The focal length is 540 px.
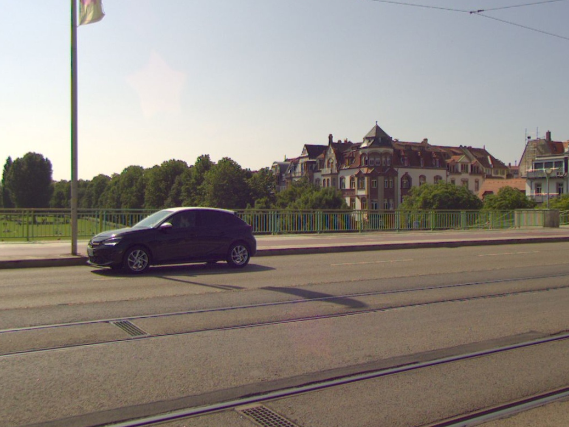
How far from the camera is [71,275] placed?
34.1 ft

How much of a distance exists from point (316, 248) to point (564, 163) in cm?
6975

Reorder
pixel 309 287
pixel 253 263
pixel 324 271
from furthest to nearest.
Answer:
pixel 253 263 > pixel 324 271 > pixel 309 287

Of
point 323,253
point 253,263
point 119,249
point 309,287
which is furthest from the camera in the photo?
point 323,253

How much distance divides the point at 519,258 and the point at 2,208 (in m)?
15.6

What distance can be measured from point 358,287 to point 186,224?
5.05 m

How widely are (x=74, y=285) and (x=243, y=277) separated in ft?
10.3

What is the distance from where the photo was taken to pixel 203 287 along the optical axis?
8.25 m

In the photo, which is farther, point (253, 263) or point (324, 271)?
point (253, 263)

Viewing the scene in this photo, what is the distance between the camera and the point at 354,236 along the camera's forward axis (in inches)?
790

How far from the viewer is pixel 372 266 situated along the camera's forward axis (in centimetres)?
1219

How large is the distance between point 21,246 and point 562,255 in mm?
14857

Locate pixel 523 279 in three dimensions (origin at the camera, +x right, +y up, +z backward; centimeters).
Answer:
(423, -113, -997)

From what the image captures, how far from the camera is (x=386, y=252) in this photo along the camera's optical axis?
16.0m

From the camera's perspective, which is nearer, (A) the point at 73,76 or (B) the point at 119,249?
(B) the point at 119,249

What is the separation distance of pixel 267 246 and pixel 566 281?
6533 mm

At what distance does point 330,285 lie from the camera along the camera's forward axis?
8684mm

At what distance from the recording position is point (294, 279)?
9206 mm

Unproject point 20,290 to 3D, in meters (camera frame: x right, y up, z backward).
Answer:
(-4.26, -1.20, -8.50)

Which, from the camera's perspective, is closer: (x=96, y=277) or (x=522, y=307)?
(x=522, y=307)

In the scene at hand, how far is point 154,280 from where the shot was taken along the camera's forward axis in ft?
31.8

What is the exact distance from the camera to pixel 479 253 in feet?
52.2

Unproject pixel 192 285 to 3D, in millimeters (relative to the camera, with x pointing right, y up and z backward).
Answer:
(-1590, -1179, -9214)
